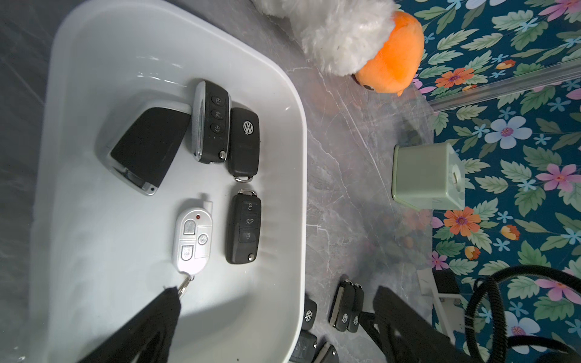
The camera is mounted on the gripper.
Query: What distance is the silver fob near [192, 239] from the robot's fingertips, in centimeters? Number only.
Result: 11.0
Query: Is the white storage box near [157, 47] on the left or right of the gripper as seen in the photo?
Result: left
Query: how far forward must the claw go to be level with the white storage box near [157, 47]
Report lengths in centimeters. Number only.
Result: 9.5
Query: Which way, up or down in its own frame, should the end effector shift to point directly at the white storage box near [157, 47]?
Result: up
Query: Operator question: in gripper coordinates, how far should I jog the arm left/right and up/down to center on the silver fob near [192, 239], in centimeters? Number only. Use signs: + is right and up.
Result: (-7.6, -3.1)
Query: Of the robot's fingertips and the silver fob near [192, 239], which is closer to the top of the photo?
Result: the silver fob near [192, 239]
